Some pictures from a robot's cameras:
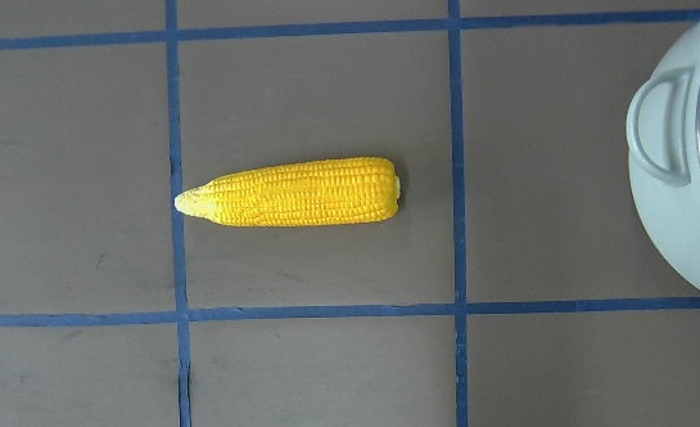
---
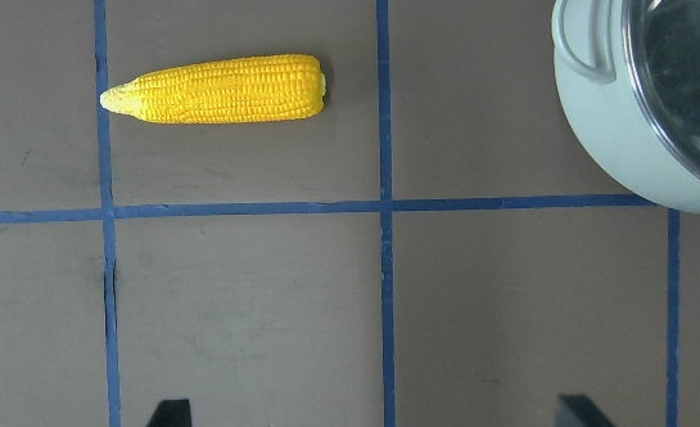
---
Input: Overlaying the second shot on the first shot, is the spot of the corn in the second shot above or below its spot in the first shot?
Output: above
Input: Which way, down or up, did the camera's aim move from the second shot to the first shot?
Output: up
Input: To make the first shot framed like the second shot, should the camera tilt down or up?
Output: down
